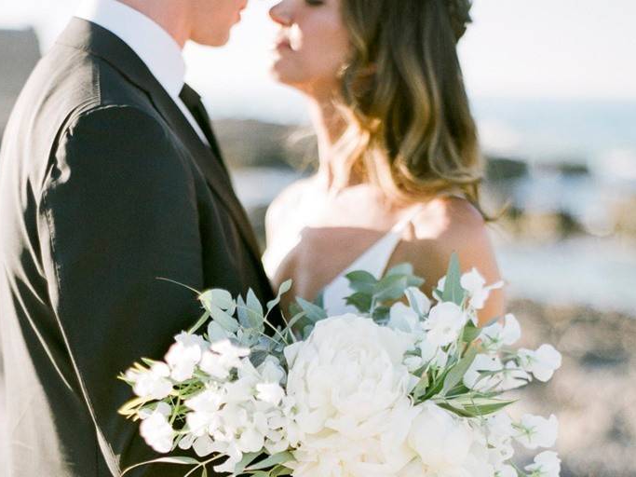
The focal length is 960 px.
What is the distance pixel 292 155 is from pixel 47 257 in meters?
15.5

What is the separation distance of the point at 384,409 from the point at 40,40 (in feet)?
50.0

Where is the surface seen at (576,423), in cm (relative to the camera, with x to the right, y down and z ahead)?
(224, 160, 835)

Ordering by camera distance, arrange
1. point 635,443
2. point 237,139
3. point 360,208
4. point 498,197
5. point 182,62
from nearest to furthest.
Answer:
point 182,62
point 360,208
point 635,443
point 498,197
point 237,139

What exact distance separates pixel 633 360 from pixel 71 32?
937 cm

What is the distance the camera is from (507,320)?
2043mm

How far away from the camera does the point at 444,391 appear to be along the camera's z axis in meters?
1.87

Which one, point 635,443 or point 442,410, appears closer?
point 442,410

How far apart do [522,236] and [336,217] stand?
532 inches

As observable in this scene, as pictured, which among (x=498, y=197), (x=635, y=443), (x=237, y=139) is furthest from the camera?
(x=237, y=139)

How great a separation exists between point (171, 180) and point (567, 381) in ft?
26.2

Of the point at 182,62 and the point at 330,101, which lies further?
the point at 330,101

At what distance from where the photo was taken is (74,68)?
2.11 m

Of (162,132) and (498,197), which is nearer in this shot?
(162,132)

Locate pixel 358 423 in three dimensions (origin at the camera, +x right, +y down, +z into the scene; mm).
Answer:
(77, 347, 1808)

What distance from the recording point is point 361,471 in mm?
1802

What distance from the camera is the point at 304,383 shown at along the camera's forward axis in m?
1.83

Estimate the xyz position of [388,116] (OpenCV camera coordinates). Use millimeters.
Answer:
(252, -433, 3434)

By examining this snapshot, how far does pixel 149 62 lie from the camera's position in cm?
232

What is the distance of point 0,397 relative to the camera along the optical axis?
799cm

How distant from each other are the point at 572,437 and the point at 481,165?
5184 millimetres

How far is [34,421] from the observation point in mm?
2215

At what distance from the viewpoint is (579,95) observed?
35844mm
